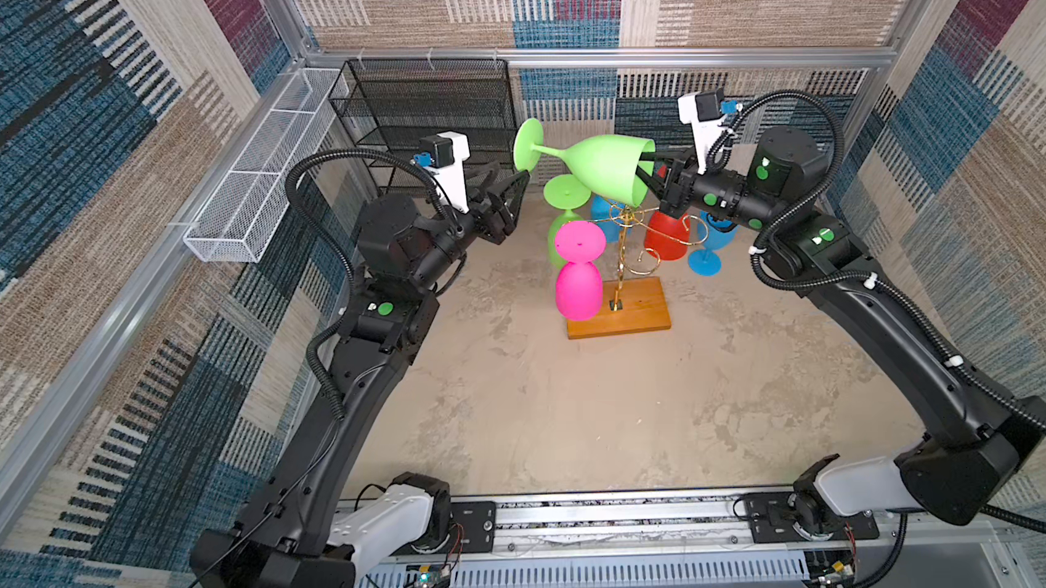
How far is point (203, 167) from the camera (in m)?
0.710
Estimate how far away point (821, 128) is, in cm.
113.7
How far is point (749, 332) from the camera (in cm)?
96.5
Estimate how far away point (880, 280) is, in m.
0.464
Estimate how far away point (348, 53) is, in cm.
94.2
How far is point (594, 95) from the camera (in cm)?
106.1
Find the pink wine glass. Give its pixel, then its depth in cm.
(580, 242), 68.5 cm
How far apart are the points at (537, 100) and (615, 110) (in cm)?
18.2
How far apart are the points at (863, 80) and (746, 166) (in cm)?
32.0
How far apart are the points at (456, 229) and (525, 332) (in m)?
0.457
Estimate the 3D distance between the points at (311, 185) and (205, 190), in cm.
30.4
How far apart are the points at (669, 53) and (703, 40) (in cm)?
7.2
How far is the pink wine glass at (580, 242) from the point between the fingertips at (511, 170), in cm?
14.5
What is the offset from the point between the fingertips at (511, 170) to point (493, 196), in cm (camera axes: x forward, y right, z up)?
-8.0, -0.9, -4.3
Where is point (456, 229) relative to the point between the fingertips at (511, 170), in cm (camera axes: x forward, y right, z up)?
-8.0, -5.5, -8.3
